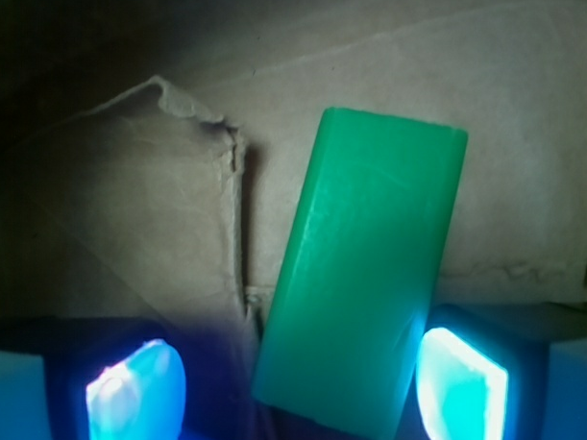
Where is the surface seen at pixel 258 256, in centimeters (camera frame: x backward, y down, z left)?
(-8.1, 0.9, 0.9)

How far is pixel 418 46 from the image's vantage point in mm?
76

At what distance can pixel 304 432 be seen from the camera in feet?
0.254

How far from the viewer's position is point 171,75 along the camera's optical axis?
87mm

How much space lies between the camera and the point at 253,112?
0.083 metres

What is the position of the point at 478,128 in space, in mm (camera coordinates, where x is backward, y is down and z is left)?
(-74, -22, -43)

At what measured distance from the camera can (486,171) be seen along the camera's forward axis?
0.073 meters

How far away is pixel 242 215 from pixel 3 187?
8.8cm

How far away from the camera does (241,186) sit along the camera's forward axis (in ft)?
0.271

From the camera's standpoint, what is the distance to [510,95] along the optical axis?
7.2cm

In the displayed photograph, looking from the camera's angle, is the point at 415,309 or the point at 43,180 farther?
the point at 43,180

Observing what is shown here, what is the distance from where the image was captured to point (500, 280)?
0.236ft

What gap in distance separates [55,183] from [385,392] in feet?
0.355

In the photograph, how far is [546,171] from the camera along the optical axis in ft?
0.232

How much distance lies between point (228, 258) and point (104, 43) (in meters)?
0.071

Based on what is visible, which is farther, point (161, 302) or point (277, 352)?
point (161, 302)

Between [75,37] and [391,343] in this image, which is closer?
[391,343]

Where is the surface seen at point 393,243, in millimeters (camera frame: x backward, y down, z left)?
(-62, 5, -20)

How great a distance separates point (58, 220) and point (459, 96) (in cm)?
11.8

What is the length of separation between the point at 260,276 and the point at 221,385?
0.032 metres

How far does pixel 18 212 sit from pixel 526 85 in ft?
0.495
